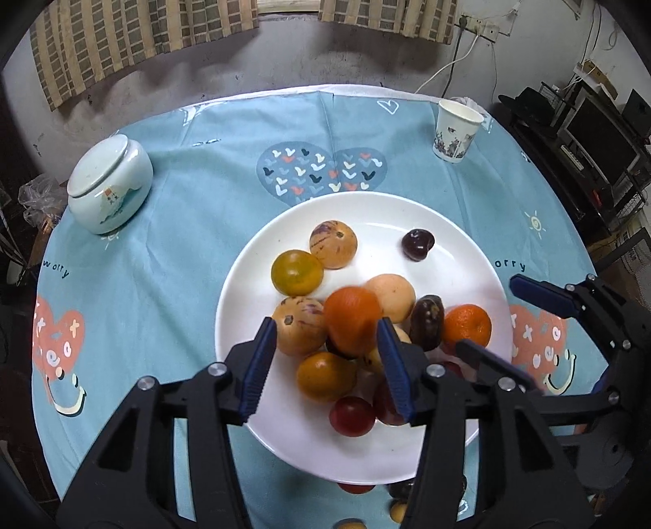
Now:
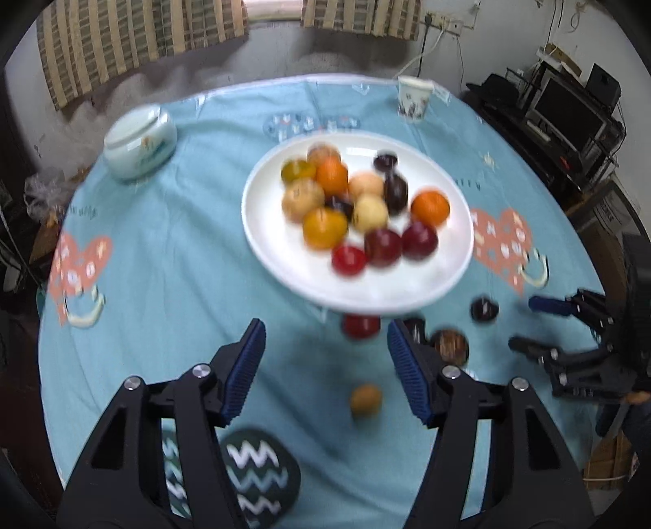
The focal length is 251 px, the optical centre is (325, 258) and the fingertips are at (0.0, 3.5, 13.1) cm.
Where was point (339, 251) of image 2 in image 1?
[342, 410]
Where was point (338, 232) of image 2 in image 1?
[342, 389]
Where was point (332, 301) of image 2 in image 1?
[325, 476]
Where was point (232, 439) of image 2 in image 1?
out of view
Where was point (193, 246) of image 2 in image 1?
[164, 356]
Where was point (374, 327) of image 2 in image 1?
[369, 488]
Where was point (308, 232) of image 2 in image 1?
[302, 384]
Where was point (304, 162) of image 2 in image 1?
[304, 257]
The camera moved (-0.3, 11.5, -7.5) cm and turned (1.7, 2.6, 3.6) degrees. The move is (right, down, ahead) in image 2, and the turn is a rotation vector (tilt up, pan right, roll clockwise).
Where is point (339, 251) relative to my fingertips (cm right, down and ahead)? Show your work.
In image 1: (342, 410)
Lens distortion: too large to triangulate
Depth by eye ≈ 21.8 cm
Right of the camera = (x - centre x) · depth / focal length = (339 - 325) · 21.8 / 251 = 1.2 cm
Down from the camera = (y - centre y) · depth / focal length = (251 - 258) · 21.8 / 251 = -0.6 cm
From the fingertips = (right, down, depth) - fingertips = (1.2, -0.6, 21.8) - (0.0, 3.5, 13.1) = (1.2, -4.1, 8.7) cm
Is that point where the fingertips would close? no
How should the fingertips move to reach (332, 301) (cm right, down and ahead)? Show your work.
In image 1: (325, 476)
Lens distortion: too large to triangulate
Depth by eye ≈ 19.2 cm
Right of the camera = (x - centre x) · depth / focal length = (332 - 325) · 19.2 / 251 = 0.5 cm
Down from the camera = (y - centre y) · depth / focal length = (301 - 258) · 19.2 / 251 = 3.3 cm
From the fingertips = (right, down, depth) - fingertips = (0.5, 3.3, 19.2) - (0.0, 3.5, 13.1) = (0.5, -0.2, 6.1) cm
Is that point where the fingertips would close? no
